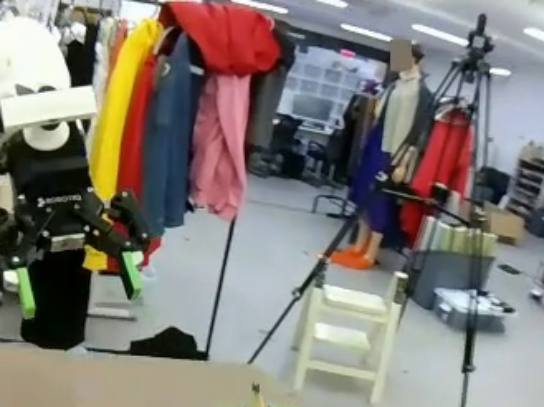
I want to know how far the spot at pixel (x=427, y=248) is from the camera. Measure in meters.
The spot at pixel (x=427, y=248) sits 4.094 meters from the camera.
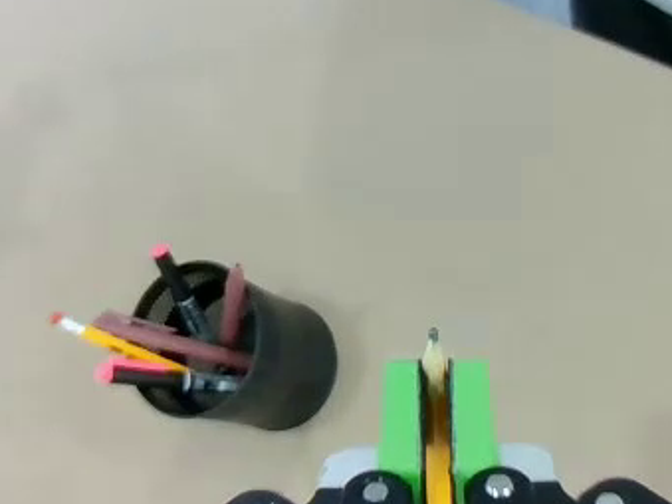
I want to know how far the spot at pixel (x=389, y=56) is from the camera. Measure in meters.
The spot at pixel (x=389, y=56) sits 0.484 meters from the camera.
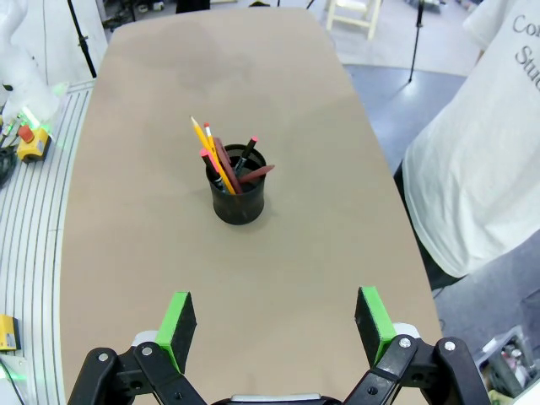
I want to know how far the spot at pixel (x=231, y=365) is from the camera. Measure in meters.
The spot at pixel (x=231, y=365) sits 0.384 meters from the camera.
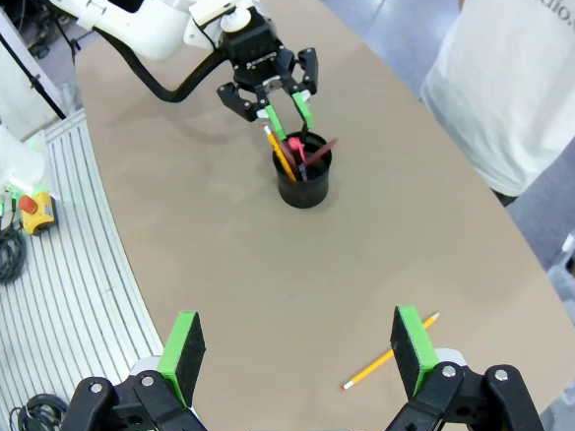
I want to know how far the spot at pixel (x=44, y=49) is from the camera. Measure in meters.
The spot at pixel (x=44, y=49) sits 2.112 meters from the camera.
